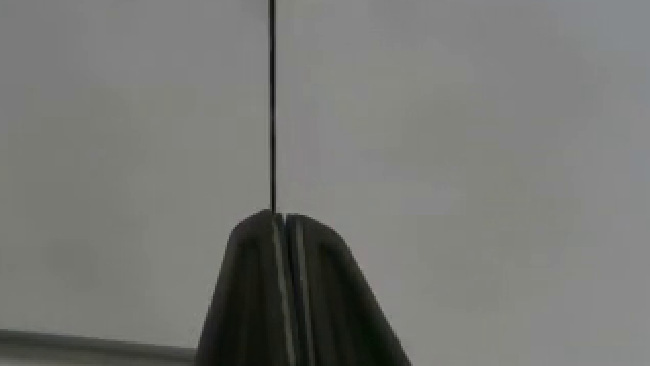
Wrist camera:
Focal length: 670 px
[request] Need depth of the cabinet doors at (483, 113) from the camera.
[reply] 51.5 centimetres
[request] How far do you reckon pixel (556, 176) is from the cabinet doors at (483, 113)?
[reply] 9.4 centimetres
[request] closer to camera: pixel (207, 46) or pixel (158, 232)?
[reply] pixel (207, 46)
